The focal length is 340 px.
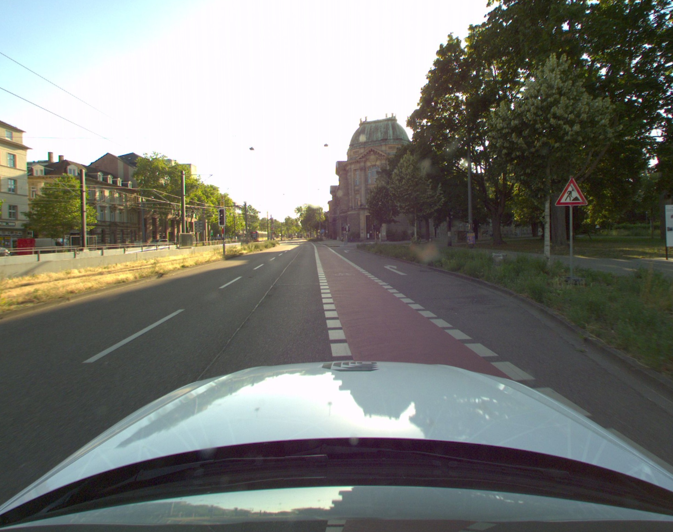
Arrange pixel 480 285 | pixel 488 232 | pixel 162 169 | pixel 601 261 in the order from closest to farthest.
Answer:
pixel 480 285, pixel 601 261, pixel 488 232, pixel 162 169

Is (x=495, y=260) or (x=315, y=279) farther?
(x=495, y=260)

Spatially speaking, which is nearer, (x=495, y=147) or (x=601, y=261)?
(x=495, y=147)

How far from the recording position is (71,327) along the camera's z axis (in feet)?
19.3

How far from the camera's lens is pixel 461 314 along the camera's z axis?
647 cm

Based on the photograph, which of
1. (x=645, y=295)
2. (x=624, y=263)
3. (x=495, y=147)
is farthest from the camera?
(x=624, y=263)

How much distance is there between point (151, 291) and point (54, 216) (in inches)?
2000

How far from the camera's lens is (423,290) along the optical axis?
9.24 meters

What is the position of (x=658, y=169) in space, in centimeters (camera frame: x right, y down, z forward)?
(2036, -597, 2015)

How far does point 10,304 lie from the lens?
7556mm

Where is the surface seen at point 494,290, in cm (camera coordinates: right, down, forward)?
(435, 65, 917)

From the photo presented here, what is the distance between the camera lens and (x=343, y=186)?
7803 centimetres

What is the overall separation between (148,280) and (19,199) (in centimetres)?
5056

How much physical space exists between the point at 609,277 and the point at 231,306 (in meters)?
9.32

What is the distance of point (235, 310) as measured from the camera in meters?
6.99

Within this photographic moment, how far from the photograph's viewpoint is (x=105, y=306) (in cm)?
760

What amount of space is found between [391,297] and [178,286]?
21.8 ft

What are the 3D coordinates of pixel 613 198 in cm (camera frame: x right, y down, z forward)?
(1980, -477, 2305)

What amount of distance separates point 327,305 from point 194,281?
245 inches

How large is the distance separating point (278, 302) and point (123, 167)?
88.5 metres

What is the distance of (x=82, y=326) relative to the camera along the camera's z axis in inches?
233

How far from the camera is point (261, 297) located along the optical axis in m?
8.65

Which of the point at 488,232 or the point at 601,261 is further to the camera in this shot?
the point at 488,232
